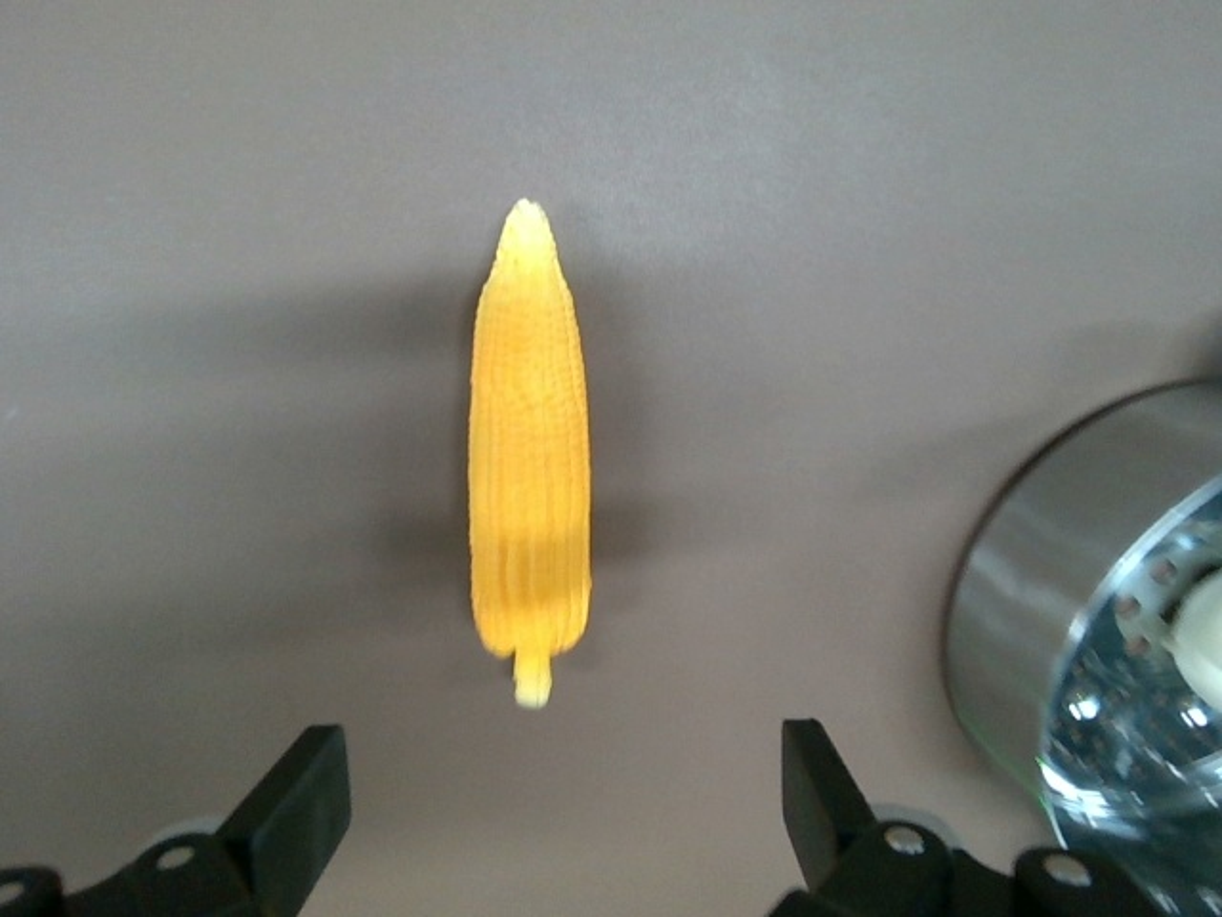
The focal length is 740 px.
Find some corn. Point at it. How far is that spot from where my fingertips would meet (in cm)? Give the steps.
Where the fingertips would meet: at (567, 730), depth: about 16.4 cm
Corn: at (527, 447), depth: about 27.4 cm
Ahead = object depth - fingertip depth = 27.4 - 16.4 = 11.0 cm
Right of the fingertips: about -2.2 cm
Down from the fingertips: about -6.5 cm
Distance = sqrt(ahead^2 + right^2 + down^2) = sqrt(11.0^2 + (-2.2)^2 + (-6.5)^2) = 13.0 cm
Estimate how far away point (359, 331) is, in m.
0.296
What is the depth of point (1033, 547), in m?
0.298
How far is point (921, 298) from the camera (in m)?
0.304
